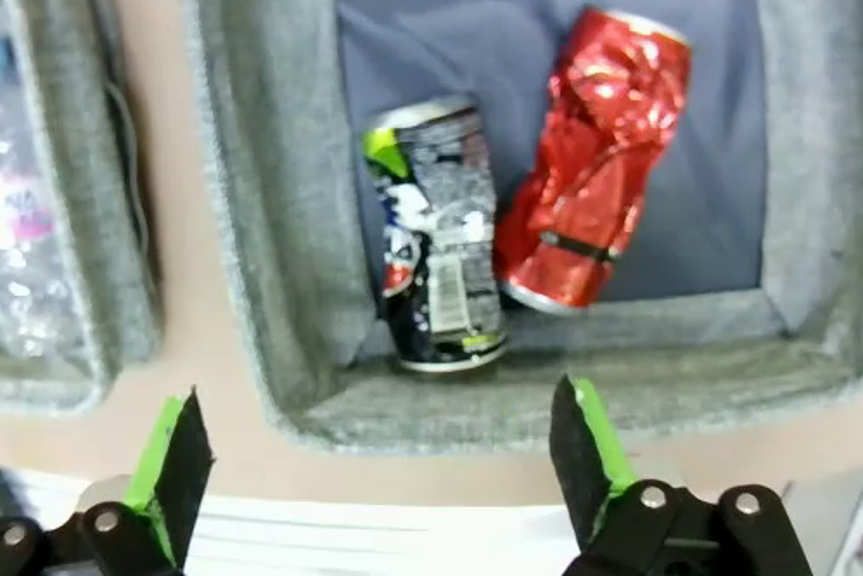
To place the dark printed can @ column 436, row 234 at the red crushed can @ column 592, row 161, which direction across the image would it travel, left or right? right
Is the dark printed can @ column 436, row 234 thinner than 7 cm across? Yep
